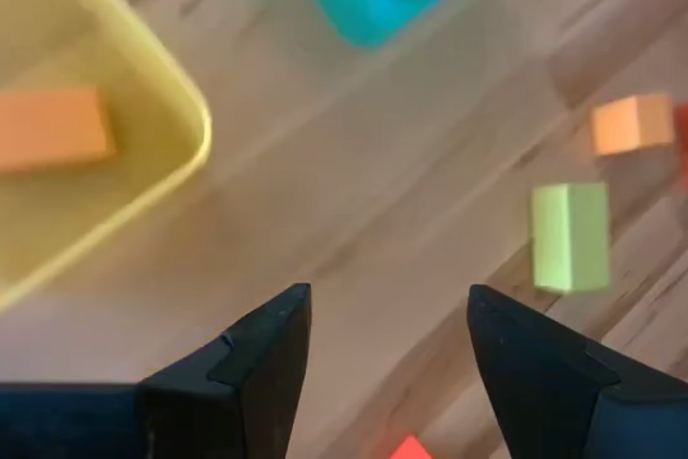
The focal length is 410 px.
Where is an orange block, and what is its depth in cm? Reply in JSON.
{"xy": [26, 128], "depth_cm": 16.7}
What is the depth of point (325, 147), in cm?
21.8
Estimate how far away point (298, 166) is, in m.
0.215
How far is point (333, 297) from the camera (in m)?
0.221
